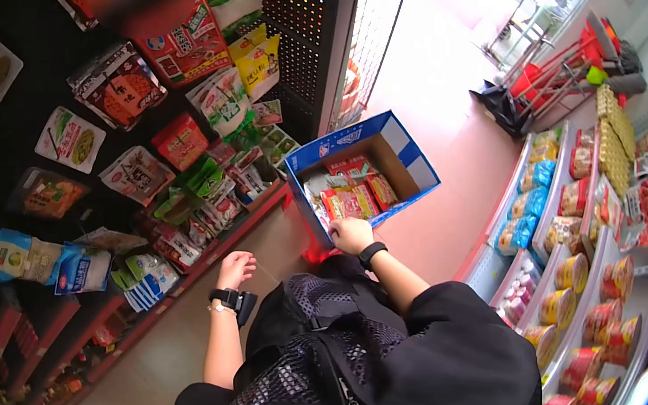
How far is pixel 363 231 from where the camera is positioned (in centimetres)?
56.0

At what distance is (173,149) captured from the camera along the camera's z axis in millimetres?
595

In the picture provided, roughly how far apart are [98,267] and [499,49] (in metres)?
2.94

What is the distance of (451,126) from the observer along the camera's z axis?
164.0cm

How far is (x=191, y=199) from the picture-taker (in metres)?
0.94

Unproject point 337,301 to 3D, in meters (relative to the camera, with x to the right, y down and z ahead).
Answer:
(0.026, 0.162, 0.430)

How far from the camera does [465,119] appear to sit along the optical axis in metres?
1.58

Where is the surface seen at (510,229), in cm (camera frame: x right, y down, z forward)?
(94.6, 14.6, 114.0)

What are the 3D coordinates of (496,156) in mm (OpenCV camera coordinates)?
(1301, -317, 1724)

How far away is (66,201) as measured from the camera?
38.9cm

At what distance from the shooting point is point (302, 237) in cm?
127.8

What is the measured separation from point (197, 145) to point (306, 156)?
0.976 ft

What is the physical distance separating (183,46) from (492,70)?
7.127ft

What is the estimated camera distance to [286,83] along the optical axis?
3.160 ft

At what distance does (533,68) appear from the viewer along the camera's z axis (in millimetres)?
1340

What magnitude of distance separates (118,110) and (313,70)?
0.59 metres
